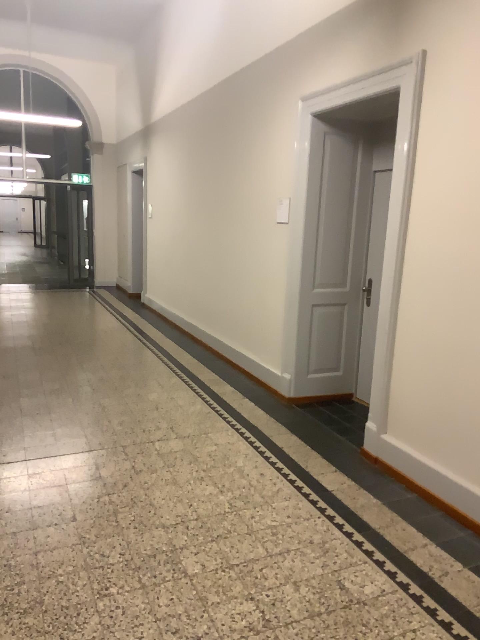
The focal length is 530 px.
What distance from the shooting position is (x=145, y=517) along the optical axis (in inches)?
107

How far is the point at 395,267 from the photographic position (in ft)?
10.7

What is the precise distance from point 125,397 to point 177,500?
170cm

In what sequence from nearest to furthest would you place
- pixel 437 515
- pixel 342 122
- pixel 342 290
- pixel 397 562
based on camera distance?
pixel 397 562, pixel 437 515, pixel 342 122, pixel 342 290

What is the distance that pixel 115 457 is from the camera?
11.0ft

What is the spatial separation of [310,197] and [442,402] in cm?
200

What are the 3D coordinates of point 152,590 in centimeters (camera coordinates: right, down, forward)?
(-36, 115, 220)

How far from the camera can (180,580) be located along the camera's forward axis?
227cm

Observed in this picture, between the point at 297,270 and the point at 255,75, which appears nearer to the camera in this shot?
the point at 297,270

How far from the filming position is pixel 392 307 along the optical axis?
3.31m

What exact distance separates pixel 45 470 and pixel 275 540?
1471 mm

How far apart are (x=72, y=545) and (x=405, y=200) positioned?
258cm

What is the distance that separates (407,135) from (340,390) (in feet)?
7.74

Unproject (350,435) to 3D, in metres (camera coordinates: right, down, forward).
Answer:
(0.81, 0.89, 3.88)

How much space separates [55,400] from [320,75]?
3300 mm

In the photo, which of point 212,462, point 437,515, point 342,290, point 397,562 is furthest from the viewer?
point 342,290

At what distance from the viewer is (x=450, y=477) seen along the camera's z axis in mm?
2889

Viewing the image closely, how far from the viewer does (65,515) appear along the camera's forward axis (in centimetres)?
271

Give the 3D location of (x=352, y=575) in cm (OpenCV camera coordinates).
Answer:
(50, 116, 234)

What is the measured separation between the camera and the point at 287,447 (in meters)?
3.61

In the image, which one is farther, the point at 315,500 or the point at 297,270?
the point at 297,270

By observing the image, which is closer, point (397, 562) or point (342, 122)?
point (397, 562)

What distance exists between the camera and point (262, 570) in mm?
2350
